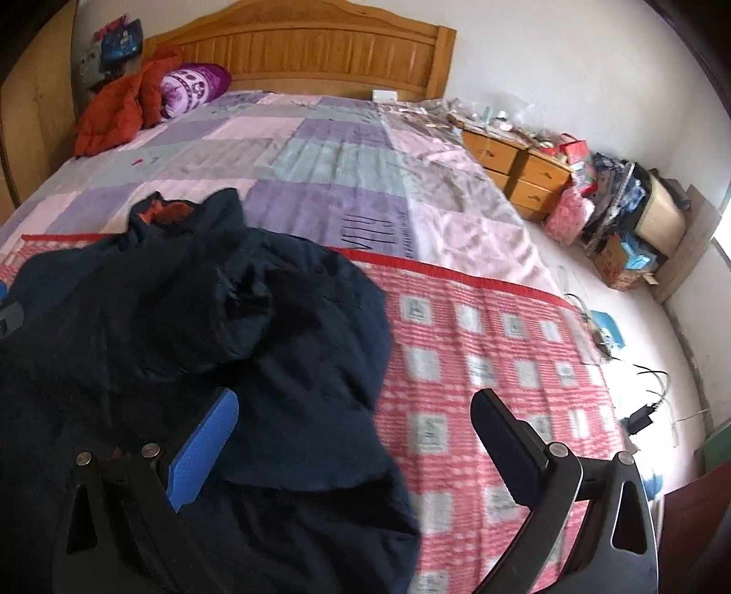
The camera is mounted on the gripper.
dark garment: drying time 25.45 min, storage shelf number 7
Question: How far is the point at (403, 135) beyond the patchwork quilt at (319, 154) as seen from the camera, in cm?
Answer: 24.4 centimetres

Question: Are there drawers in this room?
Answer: Yes, there are wooden drawers beside the bed.

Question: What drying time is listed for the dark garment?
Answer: 25.45 min

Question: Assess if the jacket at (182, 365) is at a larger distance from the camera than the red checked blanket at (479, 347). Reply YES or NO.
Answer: NO

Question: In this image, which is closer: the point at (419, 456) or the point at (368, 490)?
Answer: the point at (368, 490)

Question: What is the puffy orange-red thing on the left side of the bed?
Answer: It looks like a padded jacket.

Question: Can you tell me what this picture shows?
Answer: A bedroom seen from above the foot of a bed, with dark clothing spread on the covers, gripper fingers in the foreground and a cluttered corner on the right.

